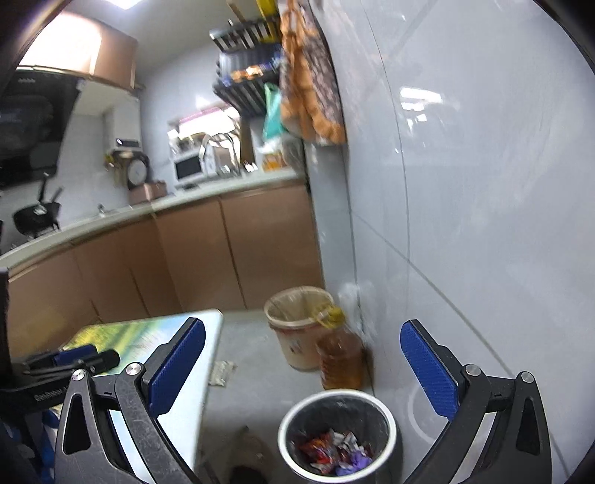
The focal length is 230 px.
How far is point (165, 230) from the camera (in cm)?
114.3
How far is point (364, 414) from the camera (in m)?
0.45
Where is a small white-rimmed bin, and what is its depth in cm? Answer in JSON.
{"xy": [337, 436], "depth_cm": 46.5}
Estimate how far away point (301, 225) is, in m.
1.11
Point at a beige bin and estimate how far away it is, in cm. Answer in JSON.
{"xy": [299, 324], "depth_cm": 76.8}
